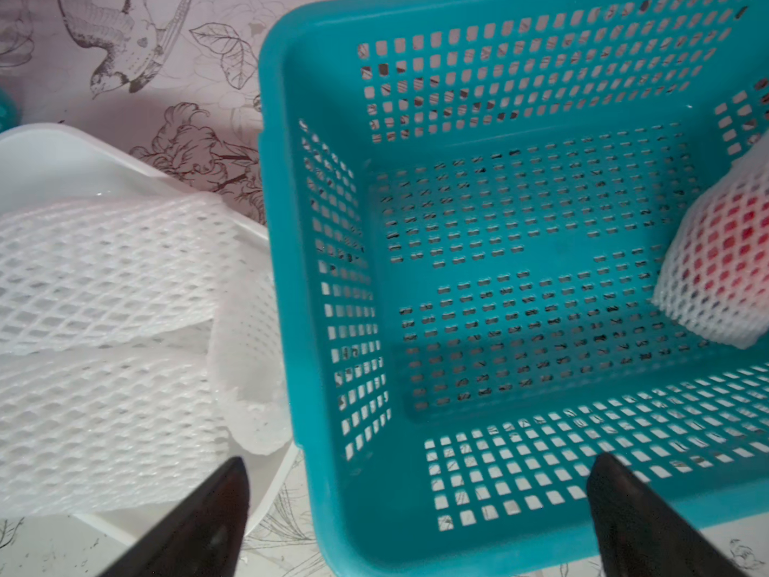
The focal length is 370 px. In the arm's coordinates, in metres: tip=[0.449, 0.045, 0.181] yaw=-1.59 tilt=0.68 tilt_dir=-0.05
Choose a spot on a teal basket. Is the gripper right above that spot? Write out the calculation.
Teal basket: at (504, 125)
Spot straight below the gripper: (413, 403)
Error right in the picture ≈ 0.067 m
Error up in the picture ≈ 0.191 m
Picture right, in the arm's axes = (cos(yaw), sin(yaw)) = (cos(-1.59), sin(-1.59)) = (-0.019, -1.000)
Picture up, in the arm's axes = (-sin(yaw), cos(yaw)) = (1.000, -0.019)
Move = error right * picture right + error up * picture up = 0.067 * (-0.019, -1.000) + 0.191 * (1.000, -0.019) = (0.190, -0.071) m
New position = tip + move = (0.449, 0.045) + (0.190, -0.071) = (0.639, -0.026) m
Length of the move = sqrt(0.190^2 + (-0.071)^2) = 0.203 m
Lined up (within 0.02 m)? 0.203 >= 0.02, so no
